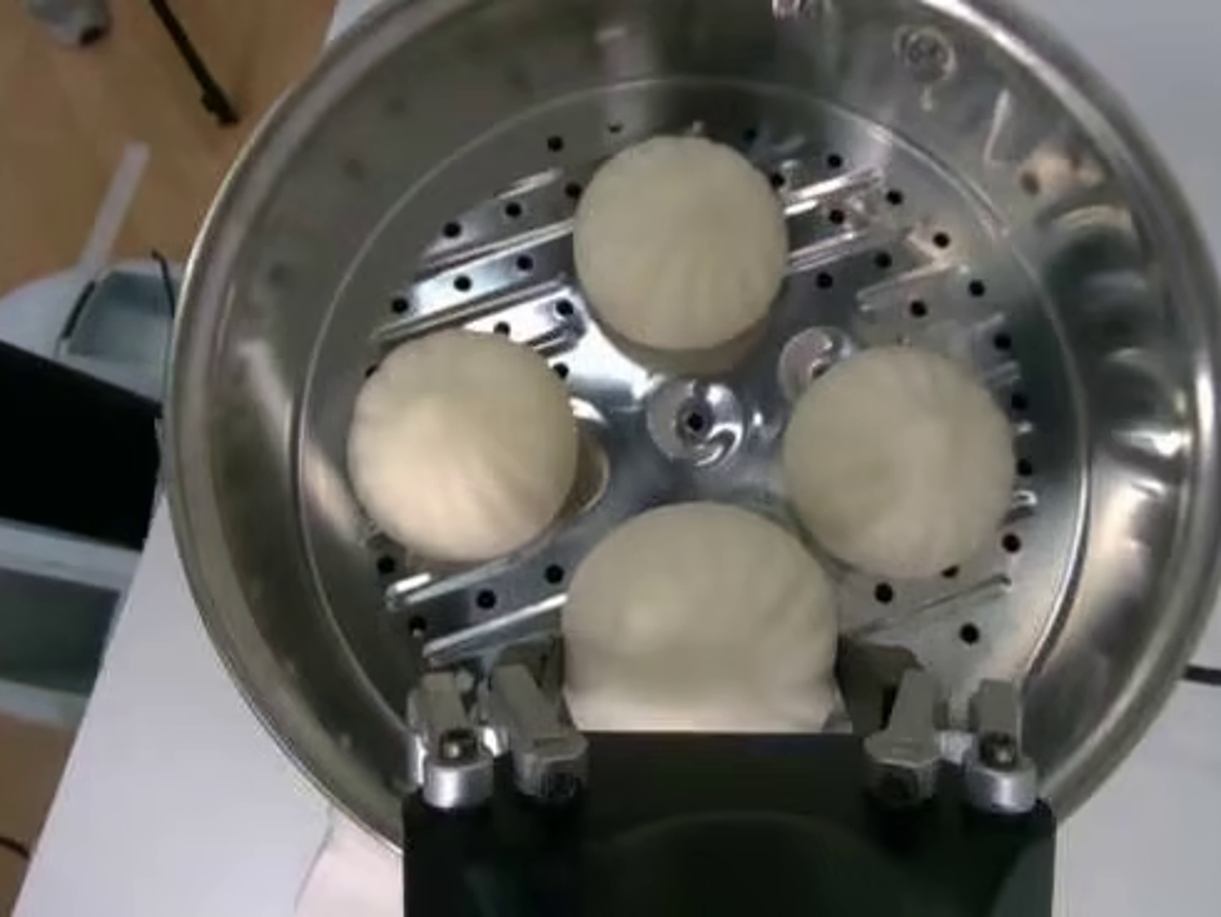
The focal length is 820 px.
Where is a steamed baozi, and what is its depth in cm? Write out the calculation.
Location: (698, 611)
Edges: (564, 616), (836, 616)
Size in pixels = 836 - 564 = 272 px
Physical size ≈ 7.7 cm
Distance = focal length · physical size / size in pixels = 820 · 7.7 / 272 = 23.2 cm
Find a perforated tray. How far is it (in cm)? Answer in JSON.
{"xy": [703, 419], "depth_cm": 29.8}
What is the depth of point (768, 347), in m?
0.303
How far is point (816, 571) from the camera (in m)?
0.235
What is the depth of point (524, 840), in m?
0.137
